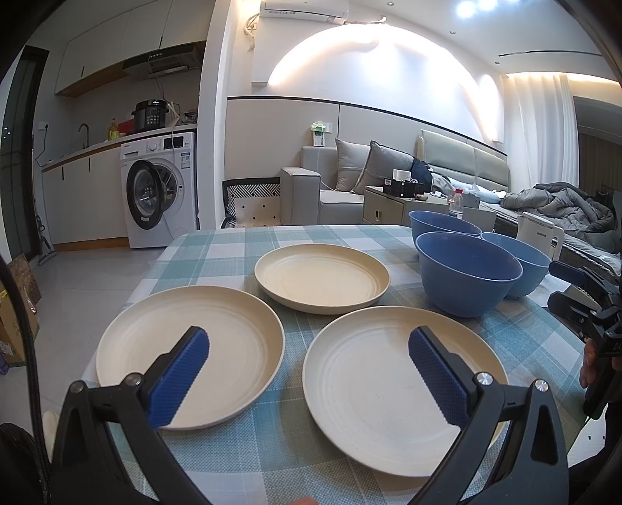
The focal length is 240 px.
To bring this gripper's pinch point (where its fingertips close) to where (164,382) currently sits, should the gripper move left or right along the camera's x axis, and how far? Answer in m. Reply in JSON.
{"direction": "left", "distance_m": 0.049}

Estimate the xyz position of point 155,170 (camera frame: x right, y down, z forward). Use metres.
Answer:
(-0.935, -0.534, 1.160)

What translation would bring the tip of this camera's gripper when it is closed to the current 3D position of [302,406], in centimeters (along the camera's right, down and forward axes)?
(-0.5, 8.8, 3.9)

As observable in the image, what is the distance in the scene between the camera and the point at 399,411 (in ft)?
0.51

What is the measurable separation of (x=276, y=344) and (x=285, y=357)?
2.0 centimetres

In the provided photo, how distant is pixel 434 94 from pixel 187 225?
9.629ft

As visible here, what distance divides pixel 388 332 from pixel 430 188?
5.632 ft

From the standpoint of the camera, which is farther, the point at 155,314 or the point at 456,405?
the point at 155,314

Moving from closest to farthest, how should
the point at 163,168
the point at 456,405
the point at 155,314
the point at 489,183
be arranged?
the point at 456,405
the point at 155,314
the point at 163,168
the point at 489,183

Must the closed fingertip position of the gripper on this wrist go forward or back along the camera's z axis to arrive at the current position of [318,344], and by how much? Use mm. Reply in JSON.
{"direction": "forward", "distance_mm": 79}

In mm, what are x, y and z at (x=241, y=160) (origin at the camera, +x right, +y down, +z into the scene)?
(-617, -890, 1981)

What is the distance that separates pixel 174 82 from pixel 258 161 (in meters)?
1.22

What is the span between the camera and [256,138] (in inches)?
75.69

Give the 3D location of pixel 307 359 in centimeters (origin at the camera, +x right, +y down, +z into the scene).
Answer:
(-0.1, 8.5, 18.8)

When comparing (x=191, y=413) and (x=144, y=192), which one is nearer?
(x=191, y=413)

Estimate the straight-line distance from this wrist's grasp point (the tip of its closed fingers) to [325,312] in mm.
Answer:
142

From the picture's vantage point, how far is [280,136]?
1954mm

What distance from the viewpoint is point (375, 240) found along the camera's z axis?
563 mm

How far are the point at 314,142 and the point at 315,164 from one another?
0.726ft

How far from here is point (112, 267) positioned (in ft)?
4.14

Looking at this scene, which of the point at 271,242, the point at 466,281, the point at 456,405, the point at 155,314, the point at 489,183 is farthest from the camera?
the point at 489,183

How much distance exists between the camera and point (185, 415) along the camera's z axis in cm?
14.1

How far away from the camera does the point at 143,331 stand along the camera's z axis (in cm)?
21.6

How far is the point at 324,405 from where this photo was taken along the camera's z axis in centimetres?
15.9

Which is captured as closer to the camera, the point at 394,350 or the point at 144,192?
the point at 394,350

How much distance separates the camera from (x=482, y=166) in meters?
2.33

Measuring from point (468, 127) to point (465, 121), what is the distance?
0.10 m
